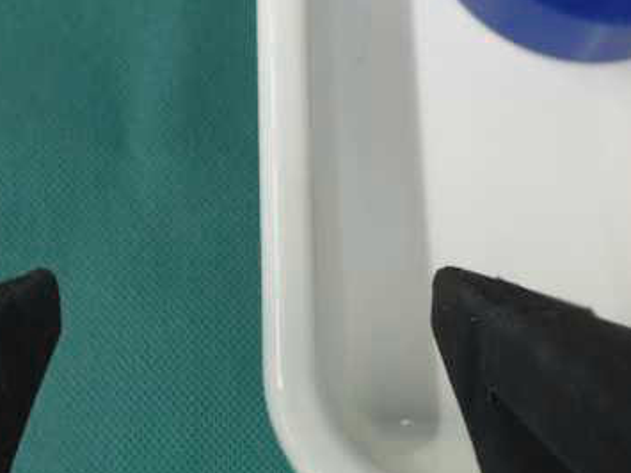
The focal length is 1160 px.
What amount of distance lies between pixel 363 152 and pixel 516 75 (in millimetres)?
42

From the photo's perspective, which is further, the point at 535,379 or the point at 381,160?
the point at 381,160

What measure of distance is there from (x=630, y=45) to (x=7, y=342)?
17.9 centimetres

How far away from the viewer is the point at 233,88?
0.261 metres

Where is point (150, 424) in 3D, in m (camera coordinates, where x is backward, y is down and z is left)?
(-0.236, 0.039, 0.034)

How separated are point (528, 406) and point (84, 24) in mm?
174

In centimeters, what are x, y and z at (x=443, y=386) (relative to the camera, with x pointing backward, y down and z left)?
(-24.5, 3.2, -2.7)

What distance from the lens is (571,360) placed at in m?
0.110

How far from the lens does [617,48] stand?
0.266 m

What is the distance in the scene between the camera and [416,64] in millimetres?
268

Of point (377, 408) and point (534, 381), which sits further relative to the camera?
point (377, 408)

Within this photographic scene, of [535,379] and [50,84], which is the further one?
[50,84]

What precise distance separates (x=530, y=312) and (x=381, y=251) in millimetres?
125

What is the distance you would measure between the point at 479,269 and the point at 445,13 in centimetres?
6.2

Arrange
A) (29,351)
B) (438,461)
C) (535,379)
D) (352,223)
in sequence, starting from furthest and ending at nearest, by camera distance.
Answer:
(352,223) → (438,461) → (29,351) → (535,379)

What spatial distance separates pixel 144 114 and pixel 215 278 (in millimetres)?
41

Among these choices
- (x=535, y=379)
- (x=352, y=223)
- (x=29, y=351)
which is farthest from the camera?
(x=352, y=223)

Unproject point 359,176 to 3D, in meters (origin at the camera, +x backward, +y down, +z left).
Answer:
(-0.257, -0.013, -0.010)

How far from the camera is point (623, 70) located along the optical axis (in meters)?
0.275

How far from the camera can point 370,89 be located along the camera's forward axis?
0.866 feet

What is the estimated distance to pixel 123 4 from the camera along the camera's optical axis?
26.4 centimetres

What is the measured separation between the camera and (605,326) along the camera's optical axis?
0.122 metres

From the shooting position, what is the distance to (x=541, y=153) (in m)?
0.265
